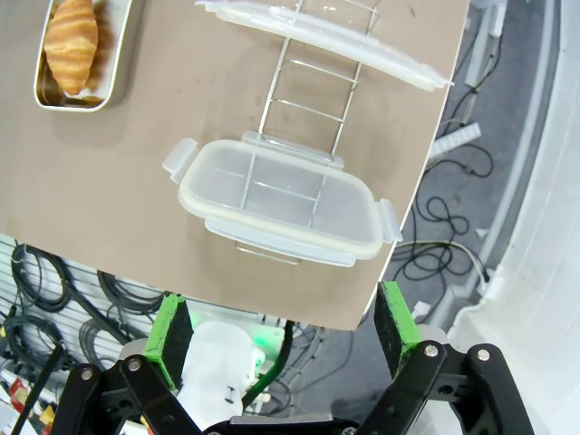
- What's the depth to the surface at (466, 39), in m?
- around 1.089 m
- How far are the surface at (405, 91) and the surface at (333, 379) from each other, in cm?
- around 163.8 cm
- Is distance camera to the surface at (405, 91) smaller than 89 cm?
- yes
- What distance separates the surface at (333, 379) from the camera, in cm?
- around 165.6 cm
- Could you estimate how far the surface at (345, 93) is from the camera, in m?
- around 0.367 m
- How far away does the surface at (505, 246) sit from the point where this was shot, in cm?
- around 135.0 cm
